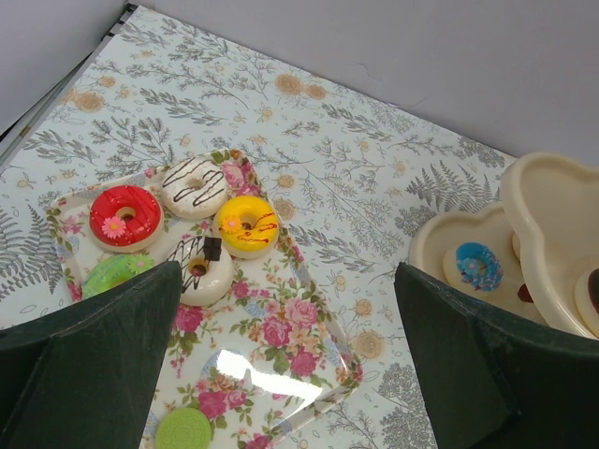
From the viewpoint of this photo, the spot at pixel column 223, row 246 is 35.9 centimeters away.
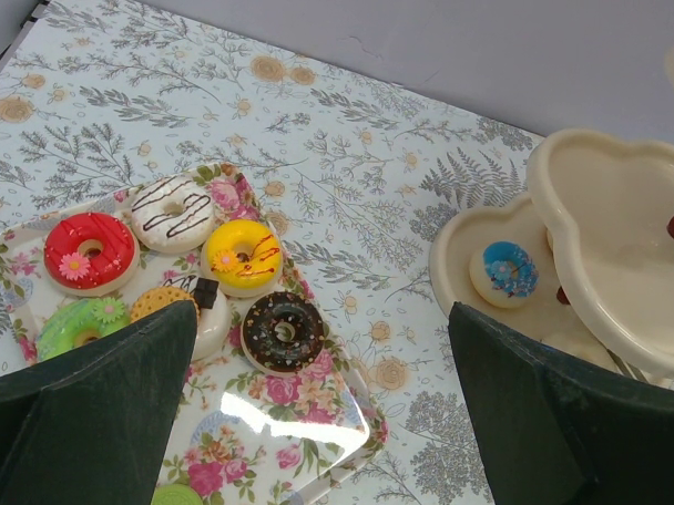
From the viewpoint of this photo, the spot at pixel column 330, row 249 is 42.2 centimeters away.
